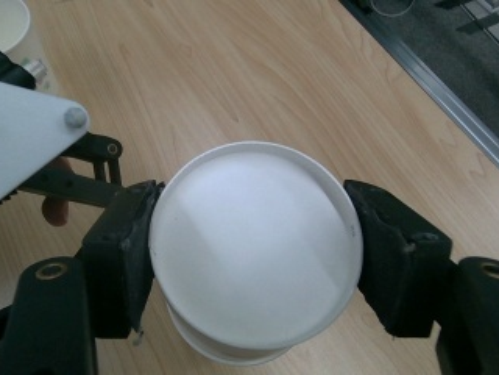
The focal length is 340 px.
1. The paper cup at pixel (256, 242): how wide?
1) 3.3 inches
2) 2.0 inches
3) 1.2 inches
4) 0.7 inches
2
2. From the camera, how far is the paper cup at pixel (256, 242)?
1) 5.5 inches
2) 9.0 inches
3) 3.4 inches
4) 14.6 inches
3
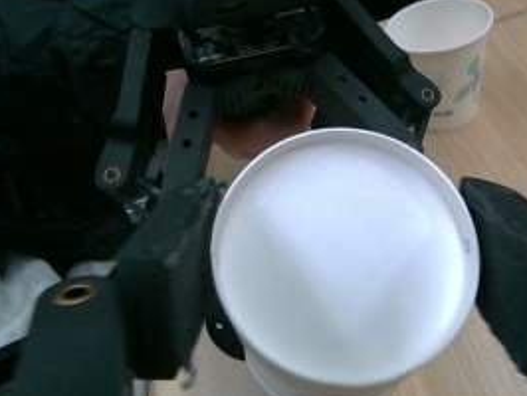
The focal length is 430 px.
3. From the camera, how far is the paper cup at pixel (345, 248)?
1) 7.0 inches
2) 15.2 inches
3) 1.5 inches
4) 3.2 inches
4
